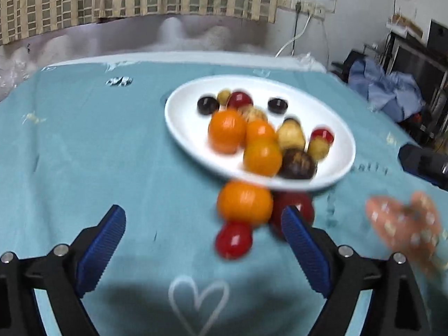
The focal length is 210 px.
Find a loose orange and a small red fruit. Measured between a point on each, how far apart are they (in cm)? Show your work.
Loose orange: pixel (244, 203), depth ≈ 15.2 cm
Small red fruit: pixel (233, 239), depth ≈ 14.2 cm
Gap across the image ≈ 2.6 cm
Depth gap = 15.2 − 14.2 = 1.0 cm
Distance = √(gap across the image² + depth gap²) = √(2.6² + 1.0²) = 2.8 cm
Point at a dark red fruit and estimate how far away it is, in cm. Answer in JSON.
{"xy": [302, 203], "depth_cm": 15.4}
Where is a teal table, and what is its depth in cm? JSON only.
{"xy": [63, 142], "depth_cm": 23.6}
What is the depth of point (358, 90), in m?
0.854
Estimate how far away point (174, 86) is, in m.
0.379
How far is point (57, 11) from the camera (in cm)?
68.8
